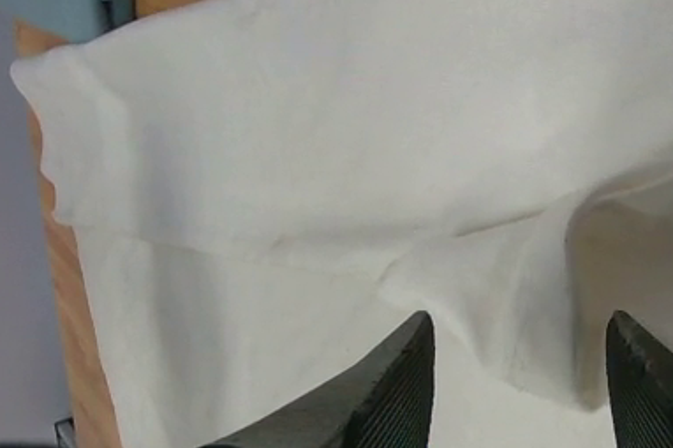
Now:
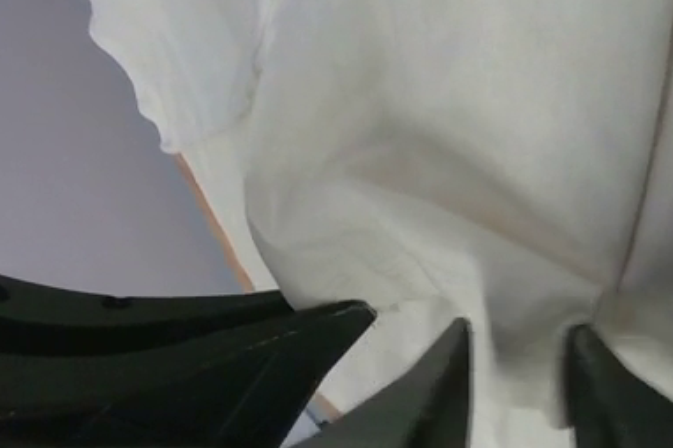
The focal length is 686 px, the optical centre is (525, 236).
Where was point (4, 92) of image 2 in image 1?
out of view
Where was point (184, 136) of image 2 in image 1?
[103, 219]
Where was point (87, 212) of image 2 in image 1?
out of view
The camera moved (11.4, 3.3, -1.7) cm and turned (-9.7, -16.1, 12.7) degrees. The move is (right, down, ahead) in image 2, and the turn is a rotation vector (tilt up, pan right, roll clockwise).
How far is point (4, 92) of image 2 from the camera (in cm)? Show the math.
Same point in image 1: out of view, so can't triangulate
Depth: about 64.1 cm
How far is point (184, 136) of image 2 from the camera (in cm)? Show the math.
Same point in image 1: (103, 219)
Lens distortion: too large to triangulate
Depth: about 53.1 cm
